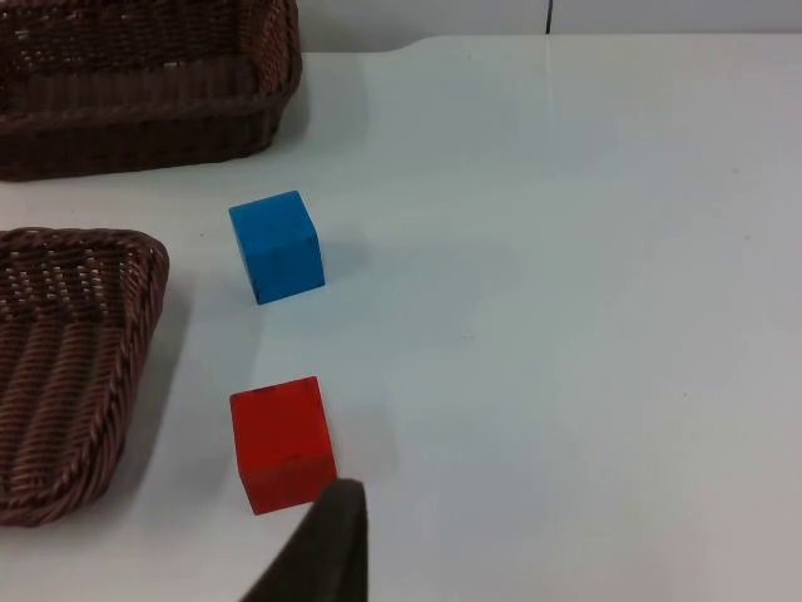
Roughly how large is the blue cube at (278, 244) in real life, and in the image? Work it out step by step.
True size ~ 6.6 cm
Edge pixels: (265, 198), (292, 293)
Size in the image = sqrt((292 - 265)**2 + (293 - 198)**2) = 99 px
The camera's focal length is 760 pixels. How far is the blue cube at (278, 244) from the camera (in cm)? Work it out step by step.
Distance from the camera = focal length * true size / size in the image = 760 * 6.6 / 99 = 50.7 cm
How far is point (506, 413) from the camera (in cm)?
45.4
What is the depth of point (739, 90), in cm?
65.1
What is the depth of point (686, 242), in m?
0.538
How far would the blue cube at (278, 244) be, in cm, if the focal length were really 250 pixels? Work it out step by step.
Distance from the camera = focal length * true size / size in the image = 250 * 6.6 / 99 = 16.7 cm
